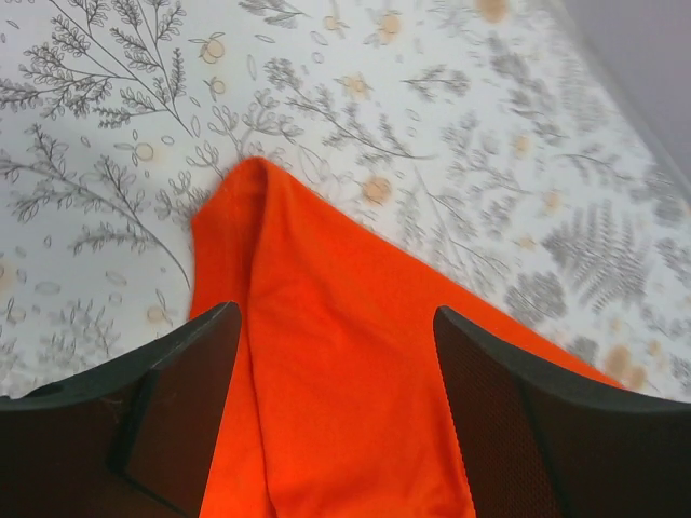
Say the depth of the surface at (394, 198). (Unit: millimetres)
288 millimetres
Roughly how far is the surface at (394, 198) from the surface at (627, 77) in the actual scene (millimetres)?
254 millimetres
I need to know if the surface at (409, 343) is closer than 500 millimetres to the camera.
Yes
